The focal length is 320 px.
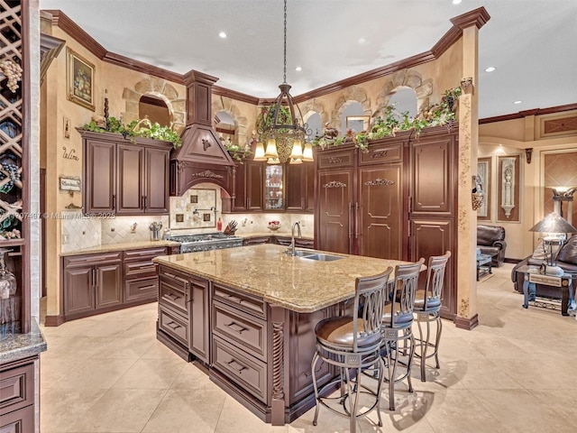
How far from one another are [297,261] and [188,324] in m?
1.25

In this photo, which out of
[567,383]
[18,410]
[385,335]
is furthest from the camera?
[567,383]

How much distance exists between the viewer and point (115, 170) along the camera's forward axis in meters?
4.80

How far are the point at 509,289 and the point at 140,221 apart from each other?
683 centimetres

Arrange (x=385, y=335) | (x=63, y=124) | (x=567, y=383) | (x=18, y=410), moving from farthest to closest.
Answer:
(x=63, y=124)
(x=567, y=383)
(x=385, y=335)
(x=18, y=410)

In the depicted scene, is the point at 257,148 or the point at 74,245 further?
the point at 74,245

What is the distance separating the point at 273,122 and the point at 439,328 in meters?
2.48

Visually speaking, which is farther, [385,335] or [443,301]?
[443,301]

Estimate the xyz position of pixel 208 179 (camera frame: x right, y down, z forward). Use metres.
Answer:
(-1.44, -0.67, 5.77)

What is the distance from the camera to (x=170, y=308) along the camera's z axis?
3436 millimetres

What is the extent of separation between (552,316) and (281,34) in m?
5.53

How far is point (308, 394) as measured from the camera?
8.14ft

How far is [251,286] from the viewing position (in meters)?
2.35

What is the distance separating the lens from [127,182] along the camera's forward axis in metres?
4.95

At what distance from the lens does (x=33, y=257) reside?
1568 millimetres

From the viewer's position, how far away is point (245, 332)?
250 centimetres

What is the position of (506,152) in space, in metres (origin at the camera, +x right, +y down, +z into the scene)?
(5.76, -1.68, 8.46)

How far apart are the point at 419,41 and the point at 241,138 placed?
3.79 meters

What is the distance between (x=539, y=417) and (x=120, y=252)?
4.97m

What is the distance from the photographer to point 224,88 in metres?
6.38

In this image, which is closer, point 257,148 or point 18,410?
point 18,410

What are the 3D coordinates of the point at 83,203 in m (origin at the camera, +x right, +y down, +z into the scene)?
(-2.88, -0.18, 4.49)

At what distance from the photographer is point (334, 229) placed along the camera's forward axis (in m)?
5.61
